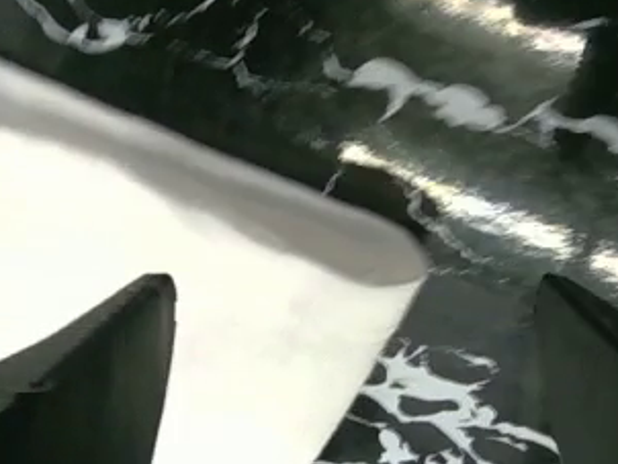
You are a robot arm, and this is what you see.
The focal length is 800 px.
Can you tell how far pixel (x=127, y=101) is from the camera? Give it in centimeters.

That's 17.2 cm.

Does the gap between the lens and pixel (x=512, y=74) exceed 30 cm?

No.

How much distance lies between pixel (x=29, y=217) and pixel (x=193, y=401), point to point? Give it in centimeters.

approx 7.5 cm

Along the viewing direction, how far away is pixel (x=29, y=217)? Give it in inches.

Somewhere near 8.1 in.

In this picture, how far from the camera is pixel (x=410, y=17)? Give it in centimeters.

It's roughly 13.9 cm from the lens.

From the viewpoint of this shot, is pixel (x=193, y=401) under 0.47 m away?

Yes.

